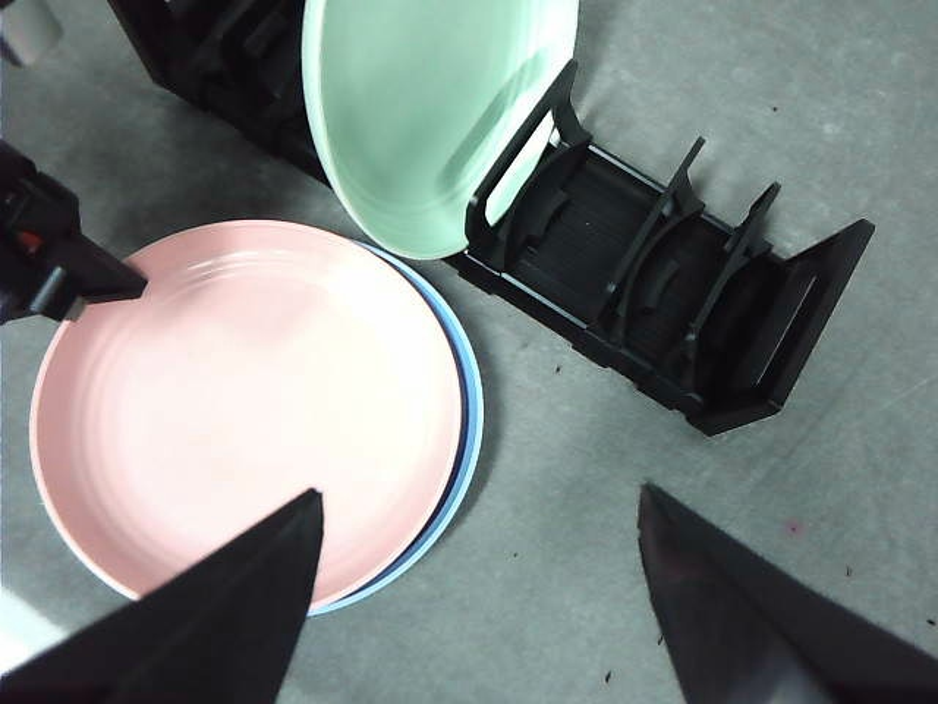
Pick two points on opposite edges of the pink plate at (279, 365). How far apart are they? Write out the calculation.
Physical size ≈ 20.9 cm
Opposite edges: (32, 399), (461, 423)
Size in the image = √((461 - 32)² + (423 - 399)²) = 430 px
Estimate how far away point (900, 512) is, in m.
0.383
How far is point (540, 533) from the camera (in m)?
0.362
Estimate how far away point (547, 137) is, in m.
0.393
